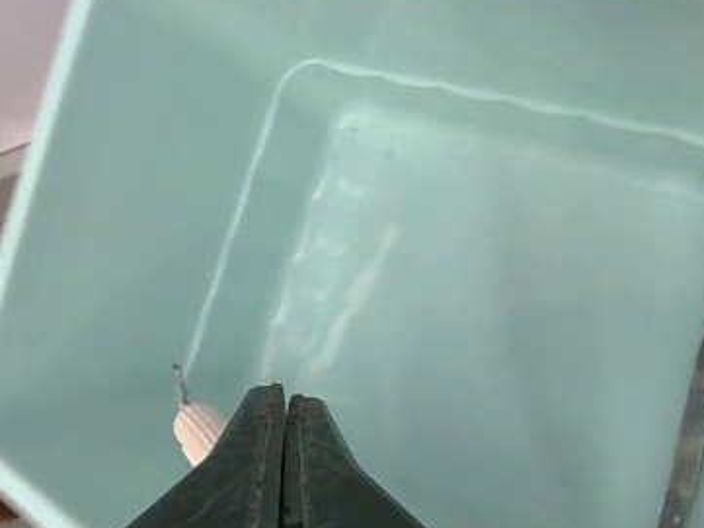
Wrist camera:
<question>At what distance from the camera does point (192, 328) appear? [m]</question>
<answer>~0.386 m.</answer>
<question>Distance from point (636, 152) to point (467, 246)? [m]</question>
<answer>~0.079 m.</answer>
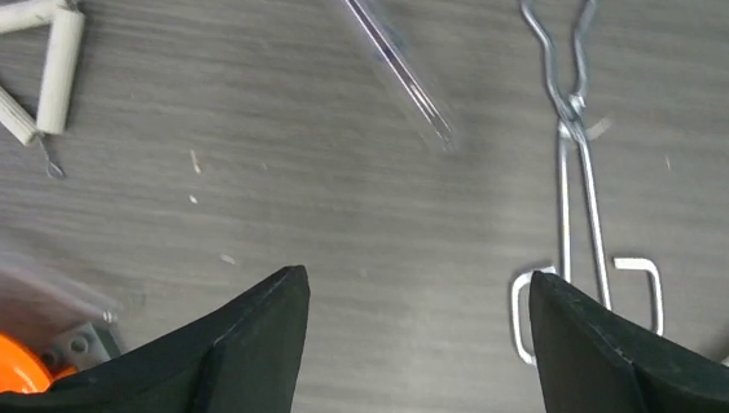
<question>At what distance from the camera does point (369, 367) appear? [m]</question>
<answer>~0.278 m.</answer>
<question>Distance from point (336, 42) to point (369, 367)? [m]</question>
<answer>~0.157 m.</answer>
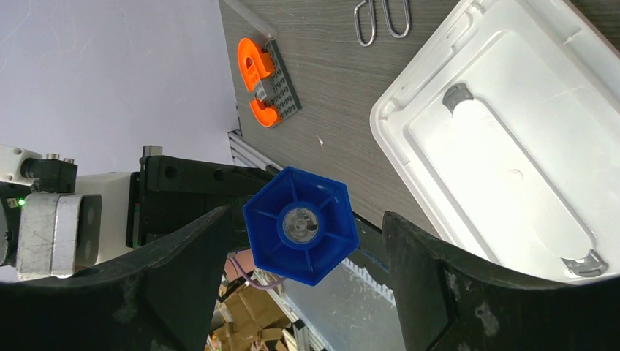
<question>At what distance from the camera does point (523, 94) appear? [m]</question>
<answer>~0.259 m.</answer>
<question>Distance from point (592, 121) to point (226, 63)? [m]</question>
<answer>~0.729 m.</answer>
